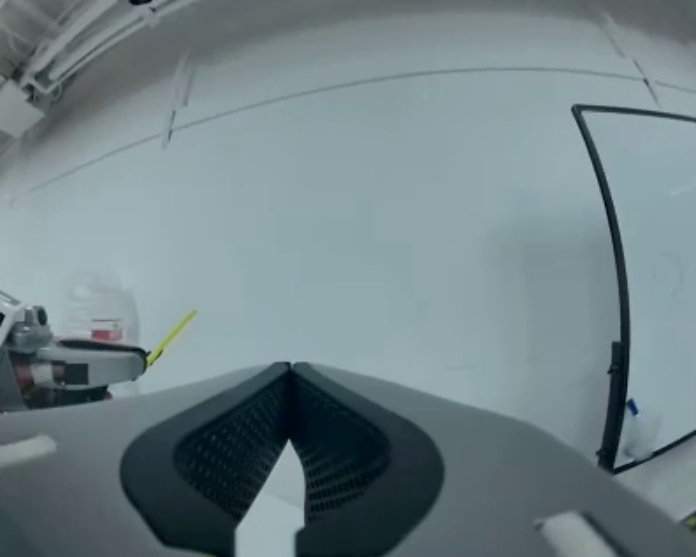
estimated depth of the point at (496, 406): 75.6 centimeters
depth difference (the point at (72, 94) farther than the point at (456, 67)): 59.2 centimeters
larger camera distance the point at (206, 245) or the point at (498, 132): the point at (206, 245)
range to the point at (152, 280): 98.9 centimeters
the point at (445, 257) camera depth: 81.8 centimeters
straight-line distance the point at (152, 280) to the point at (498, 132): 151.8 centimeters
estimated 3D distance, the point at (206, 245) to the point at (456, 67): 125.2 centimeters
